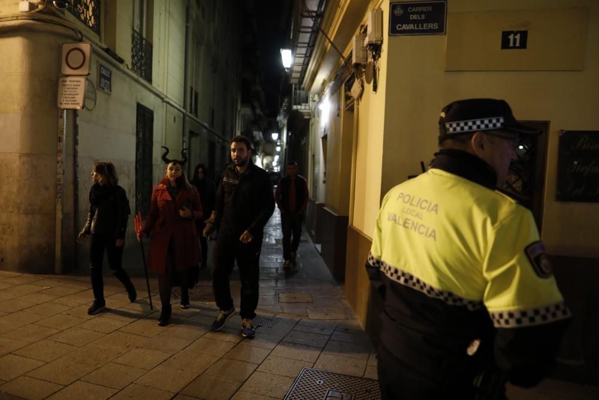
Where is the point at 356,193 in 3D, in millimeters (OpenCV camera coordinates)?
(799, -92, 5594)

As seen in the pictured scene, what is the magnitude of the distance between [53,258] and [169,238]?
3133mm

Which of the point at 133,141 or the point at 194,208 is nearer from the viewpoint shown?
the point at 194,208

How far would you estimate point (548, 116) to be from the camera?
3893 mm

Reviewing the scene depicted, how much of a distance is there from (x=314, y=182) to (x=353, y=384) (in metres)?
8.34

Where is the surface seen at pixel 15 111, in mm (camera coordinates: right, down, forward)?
(-4485, -1390, 6320)

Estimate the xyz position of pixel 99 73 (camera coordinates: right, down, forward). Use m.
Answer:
(-3.68, -2.33, 7.38)

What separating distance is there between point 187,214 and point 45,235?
3.33 meters

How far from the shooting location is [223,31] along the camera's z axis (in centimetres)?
2092

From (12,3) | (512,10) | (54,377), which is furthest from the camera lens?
(12,3)

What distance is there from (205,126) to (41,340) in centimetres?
1456

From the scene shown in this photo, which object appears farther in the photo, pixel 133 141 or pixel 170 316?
pixel 133 141

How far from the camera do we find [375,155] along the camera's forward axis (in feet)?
14.8

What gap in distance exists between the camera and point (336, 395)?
3230 mm

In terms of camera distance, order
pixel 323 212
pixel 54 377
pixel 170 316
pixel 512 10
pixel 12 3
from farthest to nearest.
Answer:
pixel 323 212
pixel 12 3
pixel 170 316
pixel 512 10
pixel 54 377

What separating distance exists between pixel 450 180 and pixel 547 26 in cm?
330

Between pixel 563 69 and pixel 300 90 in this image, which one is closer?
pixel 563 69

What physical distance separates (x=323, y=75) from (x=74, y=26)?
5.20 meters

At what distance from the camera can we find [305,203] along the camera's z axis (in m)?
8.03

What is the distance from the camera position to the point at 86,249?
7.06 m

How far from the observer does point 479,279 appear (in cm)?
145

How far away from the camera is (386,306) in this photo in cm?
184

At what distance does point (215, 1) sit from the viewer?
60.5 ft
